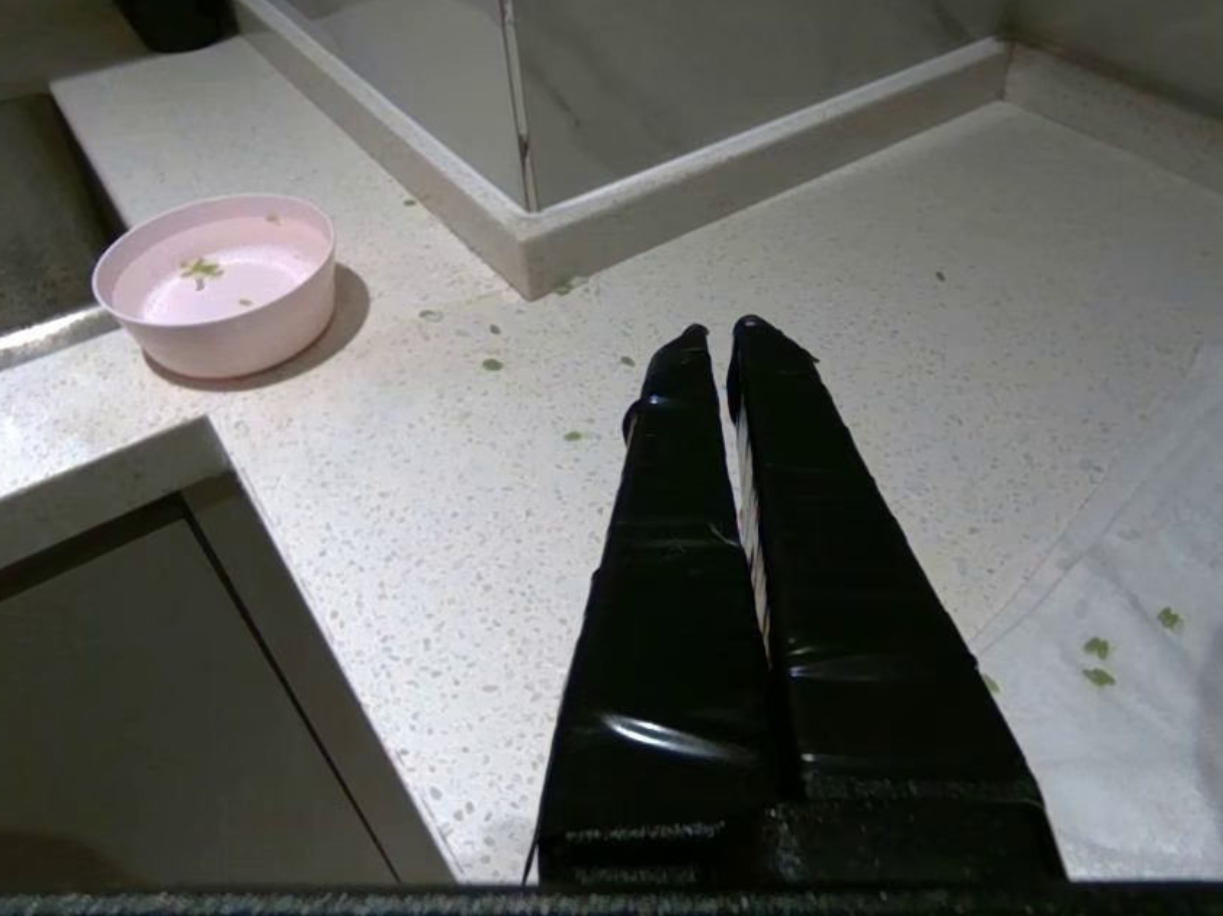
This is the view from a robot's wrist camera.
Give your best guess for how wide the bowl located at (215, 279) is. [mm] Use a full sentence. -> The width of the bowl located at (215, 279) is 123 mm.
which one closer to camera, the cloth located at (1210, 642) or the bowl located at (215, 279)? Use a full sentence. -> For the cloth located at (1210, 642) versus the bowl located at (215, 279), closer to the camera is the cloth.
